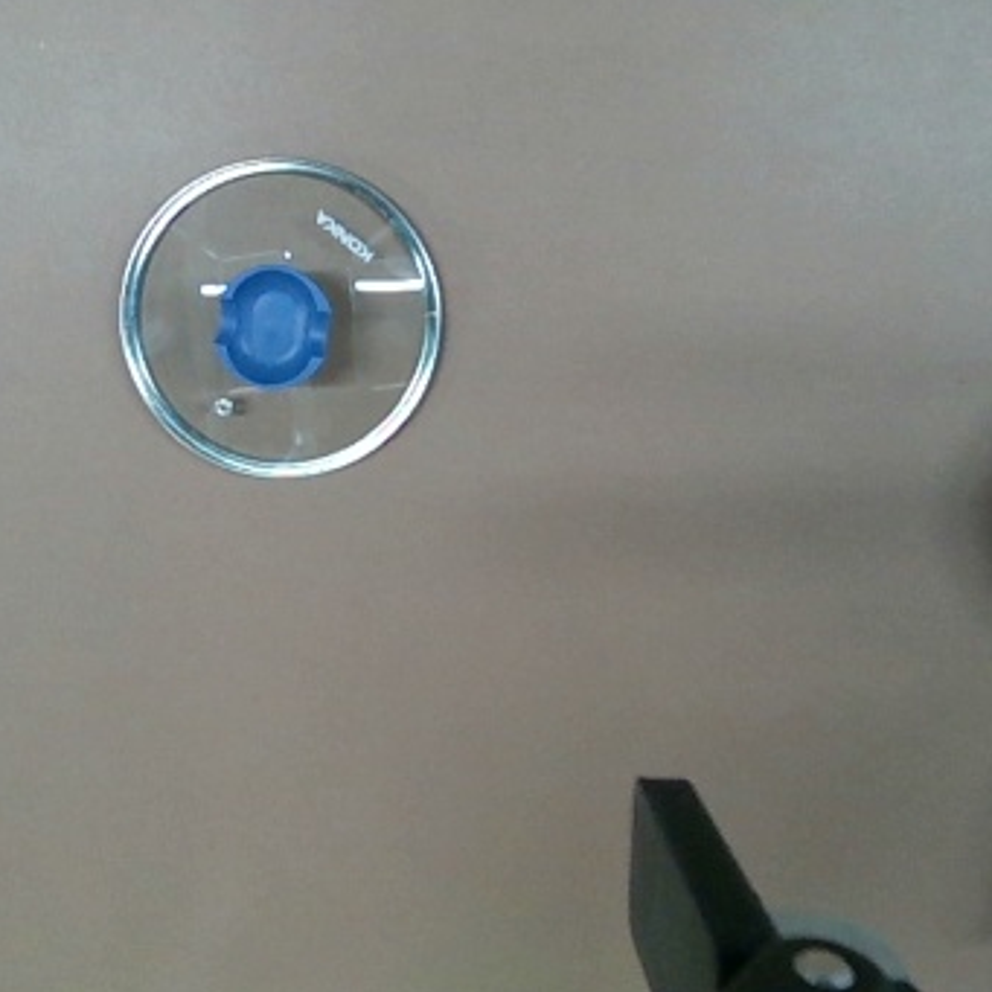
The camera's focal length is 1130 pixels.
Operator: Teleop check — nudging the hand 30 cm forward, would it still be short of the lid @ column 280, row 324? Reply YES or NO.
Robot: YES
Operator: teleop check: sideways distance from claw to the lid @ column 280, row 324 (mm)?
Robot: 36 mm to the left
